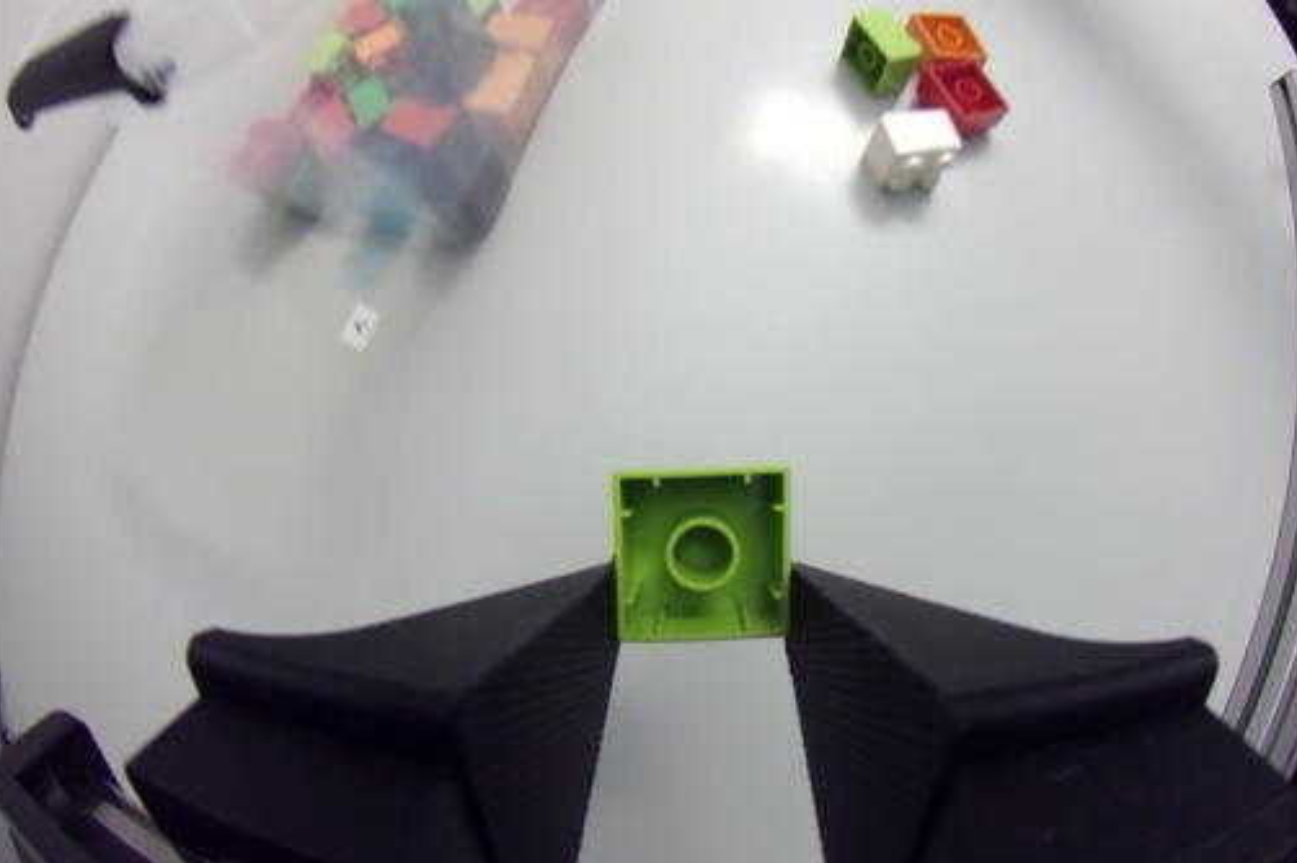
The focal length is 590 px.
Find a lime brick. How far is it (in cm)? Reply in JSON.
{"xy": [704, 549], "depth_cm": 10.7}
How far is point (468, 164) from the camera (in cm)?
18.7
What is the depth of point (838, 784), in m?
0.069
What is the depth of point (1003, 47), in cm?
24.9
